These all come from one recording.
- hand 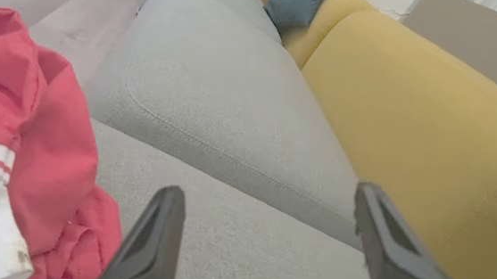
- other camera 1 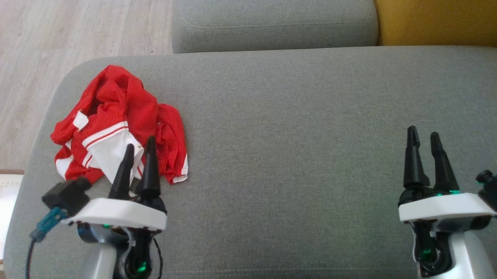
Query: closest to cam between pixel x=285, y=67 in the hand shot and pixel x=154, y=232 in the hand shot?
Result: pixel x=154, y=232 in the hand shot
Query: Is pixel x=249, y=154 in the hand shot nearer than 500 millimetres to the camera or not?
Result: no
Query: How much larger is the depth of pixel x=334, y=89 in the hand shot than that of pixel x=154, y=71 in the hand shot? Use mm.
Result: 655 millimetres
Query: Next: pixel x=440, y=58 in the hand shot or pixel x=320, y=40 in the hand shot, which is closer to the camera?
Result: pixel x=440, y=58 in the hand shot
